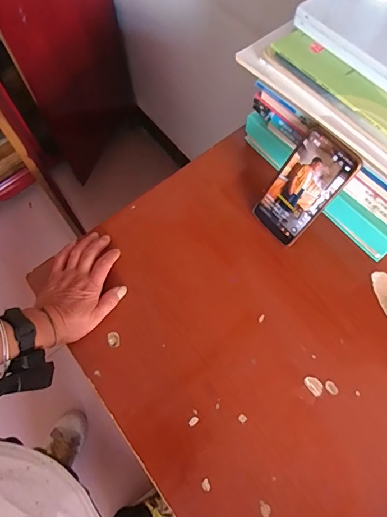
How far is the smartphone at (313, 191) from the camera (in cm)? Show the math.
Opposite edges: (342, 143), (267, 229)
Physical size across the view ≈ 15.2 cm
Apparent size = √((342 − 267)² + (229 − 143)²) = 114 px
Focal length ≈ 400 px
Distance = focal length × physical size / apparent size = 400 × 15.2 / 114 = 53.3 cm
